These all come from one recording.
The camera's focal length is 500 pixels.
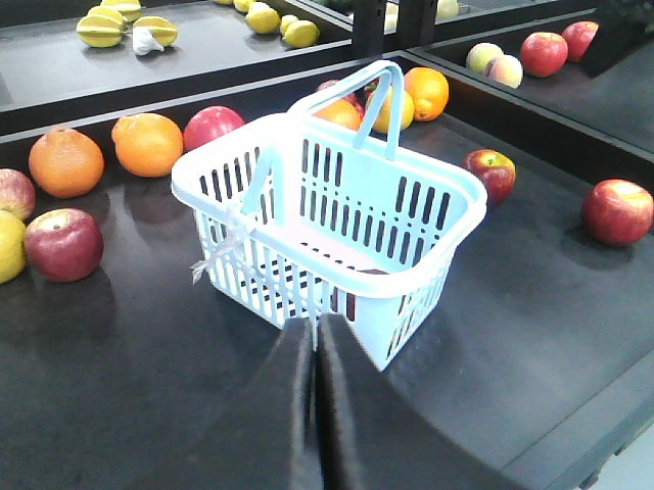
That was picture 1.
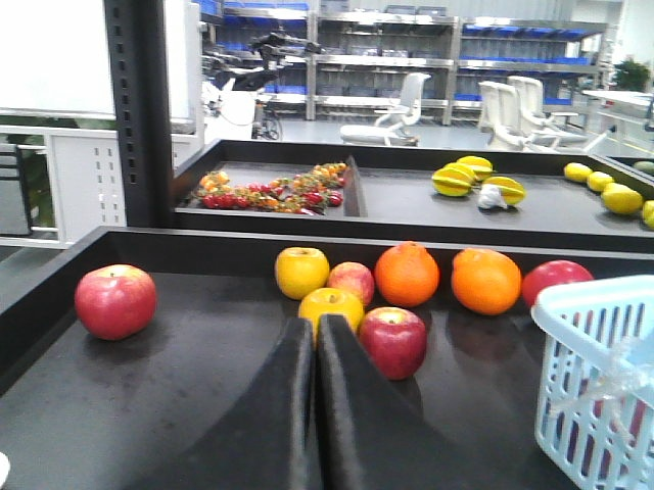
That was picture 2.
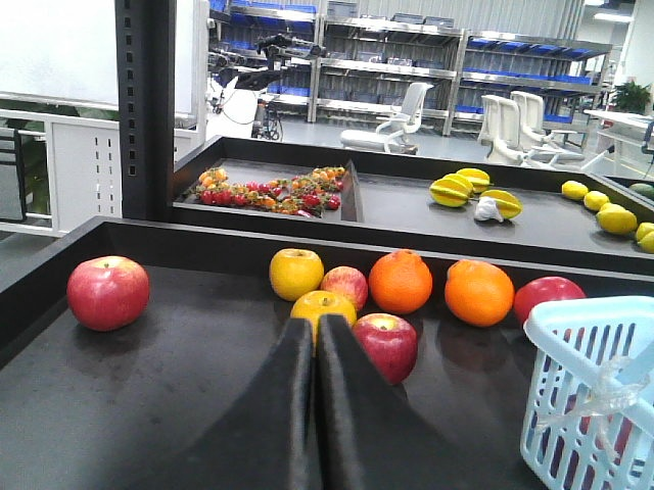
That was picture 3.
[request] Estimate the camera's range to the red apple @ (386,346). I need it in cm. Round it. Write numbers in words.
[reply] fifty-seven centimetres
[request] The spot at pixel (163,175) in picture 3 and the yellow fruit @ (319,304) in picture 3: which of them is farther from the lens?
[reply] the spot at pixel (163,175) in picture 3
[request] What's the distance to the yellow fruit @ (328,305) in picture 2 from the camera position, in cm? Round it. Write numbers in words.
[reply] sixty-two centimetres
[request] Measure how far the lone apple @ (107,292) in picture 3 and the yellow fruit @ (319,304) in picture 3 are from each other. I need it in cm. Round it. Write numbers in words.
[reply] twenty-five centimetres
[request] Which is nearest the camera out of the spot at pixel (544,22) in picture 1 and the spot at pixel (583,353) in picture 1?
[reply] the spot at pixel (583,353) in picture 1
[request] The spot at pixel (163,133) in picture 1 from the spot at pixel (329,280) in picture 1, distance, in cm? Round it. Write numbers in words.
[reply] forty-four centimetres
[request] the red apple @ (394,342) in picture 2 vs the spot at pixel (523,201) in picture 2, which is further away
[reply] the spot at pixel (523,201) in picture 2
